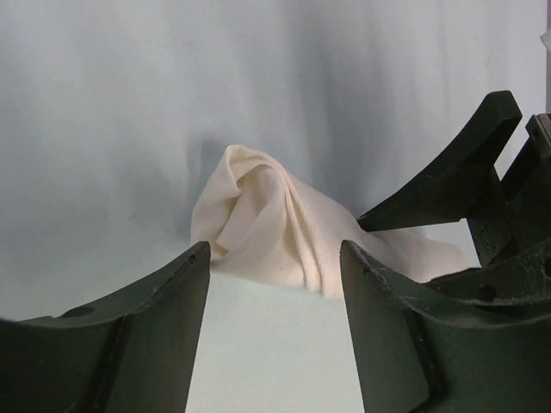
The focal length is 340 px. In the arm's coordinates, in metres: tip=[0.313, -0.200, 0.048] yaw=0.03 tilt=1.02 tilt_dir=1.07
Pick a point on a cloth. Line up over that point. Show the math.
Cloth: pixel (274, 231)
Spot straight below the gripper: (257, 245)
Offset right in the picture ~ 0.009 m
Offset up in the picture ~ 0.007 m
Picture right, in the arm's axes = (cos(yaw), sin(yaw)) = (cos(0.03), sin(0.03)) = (1.000, 0.030)
Picture up, in the arm's axes = (-sin(yaw), cos(yaw)) = (-0.030, 1.000)
Move = offset right * picture right + offset up * picture up = 0.009 * (1.000, 0.030) + 0.007 * (-0.030, 1.000) = (0.009, 0.007) m
Goal = tip + move = (0.313, -0.200) + (0.009, 0.007) = (0.322, -0.193) m
Length of the move = sqrt(0.009**2 + 0.007**2) = 0.011 m
Lined up before moving (within 0.02 m)? 0.011 < 0.02, so yes
